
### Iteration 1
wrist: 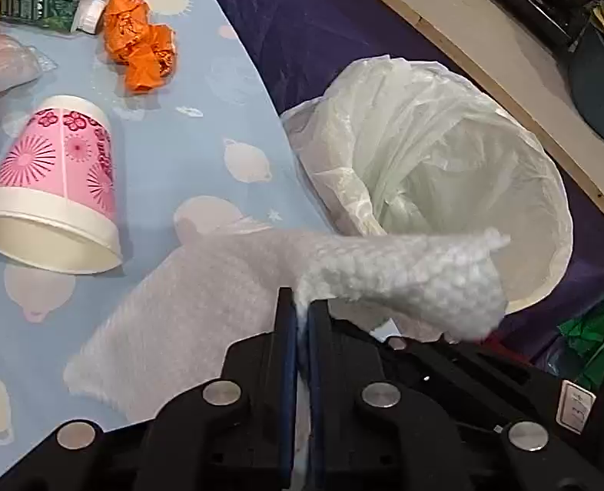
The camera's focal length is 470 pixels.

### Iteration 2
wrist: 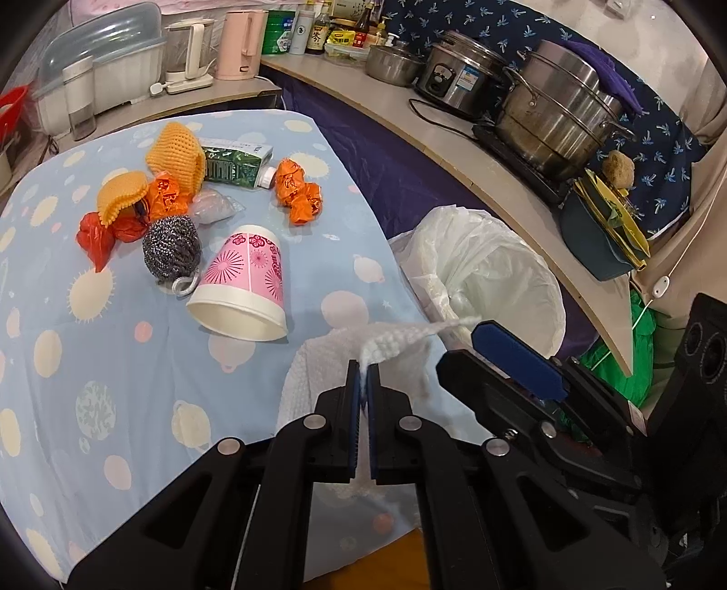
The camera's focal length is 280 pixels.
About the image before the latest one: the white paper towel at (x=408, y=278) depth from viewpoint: 127 mm
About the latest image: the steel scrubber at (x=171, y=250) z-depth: 191 mm

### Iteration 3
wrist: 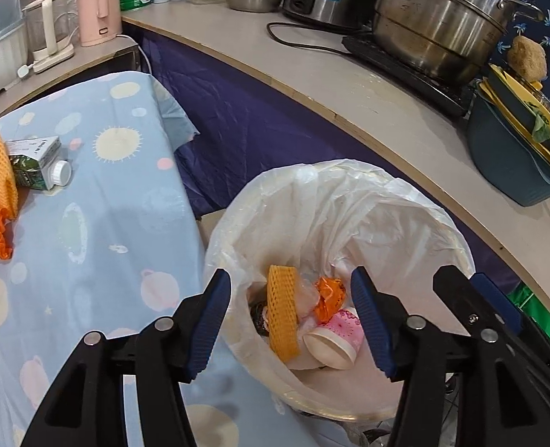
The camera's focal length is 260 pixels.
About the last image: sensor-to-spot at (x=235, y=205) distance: 217 mm

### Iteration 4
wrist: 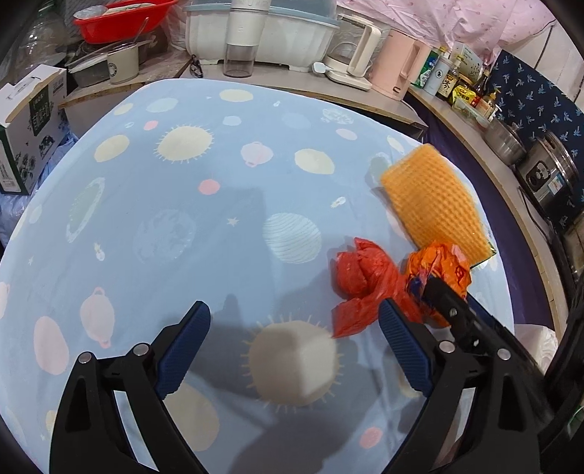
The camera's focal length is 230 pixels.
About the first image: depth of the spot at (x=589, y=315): 644 mm
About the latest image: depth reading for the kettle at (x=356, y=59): 474 mm
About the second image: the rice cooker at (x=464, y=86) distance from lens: 602 mm
